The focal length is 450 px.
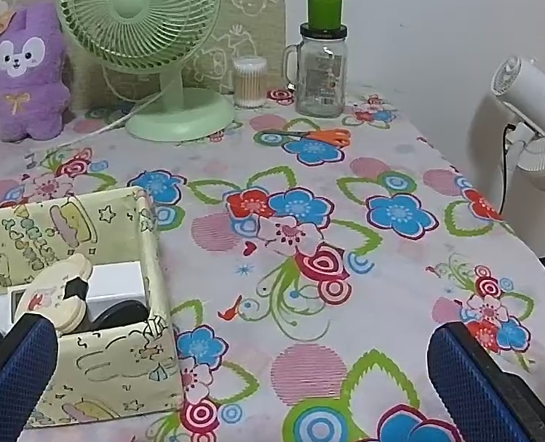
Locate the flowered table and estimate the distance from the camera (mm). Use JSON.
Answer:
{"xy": [381, 337], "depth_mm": 347}

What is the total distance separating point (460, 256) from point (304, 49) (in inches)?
15.25

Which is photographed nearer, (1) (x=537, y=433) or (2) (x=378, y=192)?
(1) (x=537, y=433)

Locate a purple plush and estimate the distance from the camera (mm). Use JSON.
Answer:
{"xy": [28, 72], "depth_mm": 581}

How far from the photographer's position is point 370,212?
0.484m

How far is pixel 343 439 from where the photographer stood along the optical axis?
277mm

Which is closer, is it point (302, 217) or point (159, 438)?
point (159, 438)

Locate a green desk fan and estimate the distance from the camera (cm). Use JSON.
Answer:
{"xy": [141, 25], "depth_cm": 47.9}

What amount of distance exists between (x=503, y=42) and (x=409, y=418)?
2.762ft

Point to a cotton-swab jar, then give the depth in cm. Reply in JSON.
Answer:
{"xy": [250, 83], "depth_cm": 69.6}

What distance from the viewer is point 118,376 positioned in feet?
0.805

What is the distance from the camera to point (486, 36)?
0.802m

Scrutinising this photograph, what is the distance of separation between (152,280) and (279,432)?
134mm

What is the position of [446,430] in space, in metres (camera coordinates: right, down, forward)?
(0.124, 0.149, 0.276)

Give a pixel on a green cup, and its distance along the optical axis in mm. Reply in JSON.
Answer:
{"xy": [325, 12], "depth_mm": 593}

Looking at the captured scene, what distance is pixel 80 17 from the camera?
0.477 metres

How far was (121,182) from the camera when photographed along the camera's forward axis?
53.2 cm

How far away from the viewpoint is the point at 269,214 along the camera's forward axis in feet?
1.579

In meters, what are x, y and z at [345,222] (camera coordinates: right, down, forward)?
(0.077, 0.002, 0.468)

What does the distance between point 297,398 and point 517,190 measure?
41.00 inches

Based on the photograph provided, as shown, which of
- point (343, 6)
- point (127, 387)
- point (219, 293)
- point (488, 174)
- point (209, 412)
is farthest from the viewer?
point (488, 174)

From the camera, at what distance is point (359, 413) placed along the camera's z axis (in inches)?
11.51

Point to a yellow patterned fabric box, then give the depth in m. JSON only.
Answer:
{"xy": [105, 363], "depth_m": 0.235}
